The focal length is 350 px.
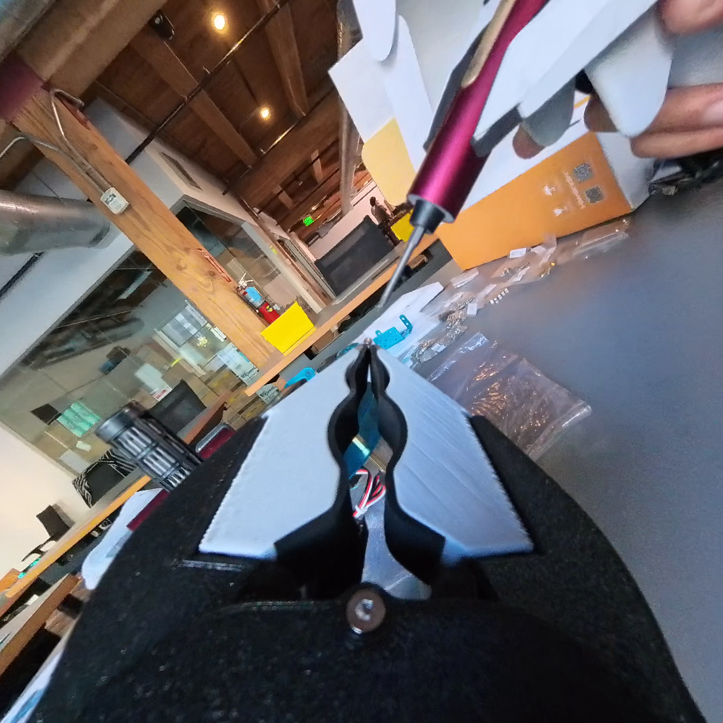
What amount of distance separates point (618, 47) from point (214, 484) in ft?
0.561

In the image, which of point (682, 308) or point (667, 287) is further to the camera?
point (667, 287)

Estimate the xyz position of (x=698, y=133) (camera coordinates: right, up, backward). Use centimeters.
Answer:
(15.5, 10.3, -16.3)

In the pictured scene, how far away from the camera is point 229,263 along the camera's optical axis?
13.634 ft

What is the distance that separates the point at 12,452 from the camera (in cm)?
448.4

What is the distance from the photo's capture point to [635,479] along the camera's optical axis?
142 mm

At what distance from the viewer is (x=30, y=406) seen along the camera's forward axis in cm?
440.9

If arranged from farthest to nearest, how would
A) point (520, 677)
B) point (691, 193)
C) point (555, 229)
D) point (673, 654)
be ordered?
point (555, 229)
point (691, 193)
point (673, 654)
point (520, 677)

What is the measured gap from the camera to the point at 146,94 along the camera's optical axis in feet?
13.140

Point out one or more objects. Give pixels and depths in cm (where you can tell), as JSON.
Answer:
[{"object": "tiny metal screw", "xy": [367, 342]}, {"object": "grey table", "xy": [660, 393], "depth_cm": 16.6}, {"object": "screwdriver", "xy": [456, 126], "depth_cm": 11.9}]

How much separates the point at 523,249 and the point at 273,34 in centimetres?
537.9

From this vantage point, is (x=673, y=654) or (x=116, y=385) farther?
(x=116, y=385)

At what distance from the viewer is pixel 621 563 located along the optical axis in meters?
0.058

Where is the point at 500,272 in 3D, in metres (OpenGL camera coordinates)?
(0.184, 0.112, -0.464)

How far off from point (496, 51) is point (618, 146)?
0.302m

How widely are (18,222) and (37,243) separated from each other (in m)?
0.341

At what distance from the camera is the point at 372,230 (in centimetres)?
215.9

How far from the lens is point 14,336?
413.6cm
